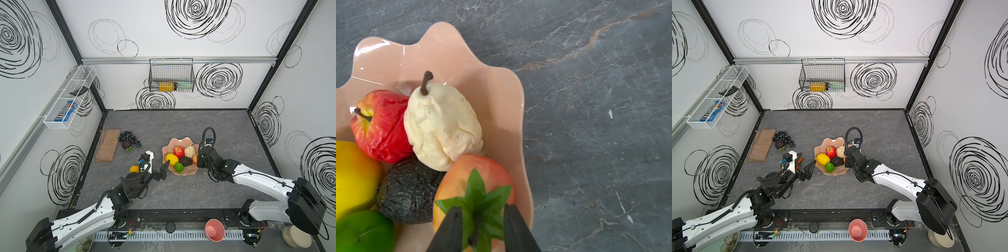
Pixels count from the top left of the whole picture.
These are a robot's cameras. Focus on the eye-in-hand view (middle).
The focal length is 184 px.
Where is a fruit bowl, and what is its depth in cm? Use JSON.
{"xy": [384, 60], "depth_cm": 21.4}
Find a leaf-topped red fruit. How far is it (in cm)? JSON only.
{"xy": [469, 176], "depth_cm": 10.7}
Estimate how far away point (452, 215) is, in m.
0.084
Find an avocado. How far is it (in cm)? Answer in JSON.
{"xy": [410, 190], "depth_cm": 15.1}
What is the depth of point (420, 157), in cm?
14.7
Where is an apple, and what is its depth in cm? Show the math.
Position in the image: (381, 126)
Edges: (379, 90), (383, 161)
Apparent size = √((383 − 379)² + (161 − 90)²) = 71 px
Actual size ≈ 6.2 cm
Depth = focal length × actual size ÷ apparent size = 184 × 6.2 ÷ 71 = 16.1 cm
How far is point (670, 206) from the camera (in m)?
0.158
